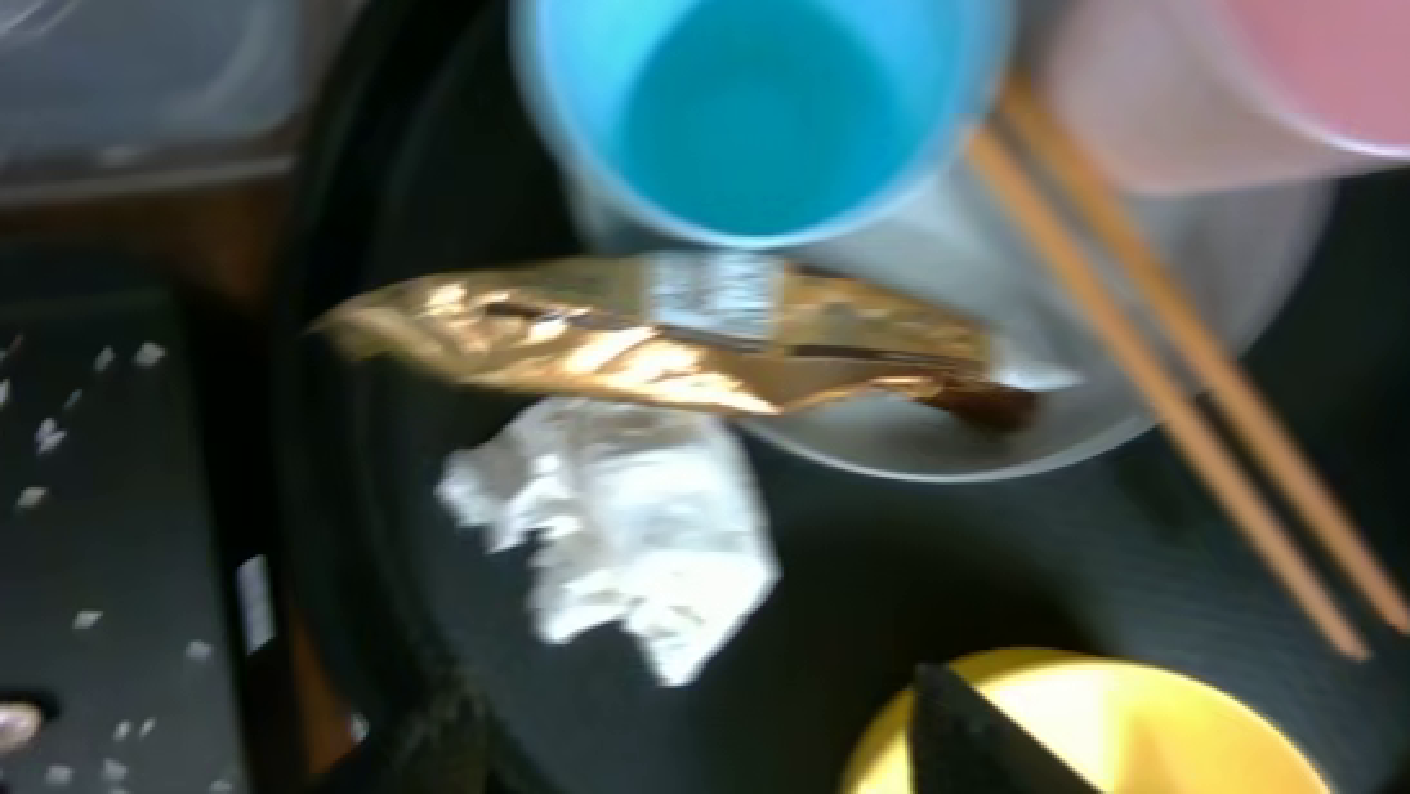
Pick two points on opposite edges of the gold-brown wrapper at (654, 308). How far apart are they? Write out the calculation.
Actual size ≈ 3.5 cm
Edge pixels: (654, 253), (654, 403)
Apparent size = 403 − 253 = 150 px
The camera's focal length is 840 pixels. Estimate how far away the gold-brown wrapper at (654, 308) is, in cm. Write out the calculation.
Depth = focal length × actual size / apparent size = 840 × 3.5 / 150 = 19.6 cm
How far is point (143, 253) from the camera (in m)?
0.234
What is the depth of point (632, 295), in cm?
18.9
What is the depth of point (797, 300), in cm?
19.7
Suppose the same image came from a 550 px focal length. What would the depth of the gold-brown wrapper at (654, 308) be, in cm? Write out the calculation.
Depth = focal length × actual size / apparent size = 550 × 3.5 / 150 = 12.8 cm
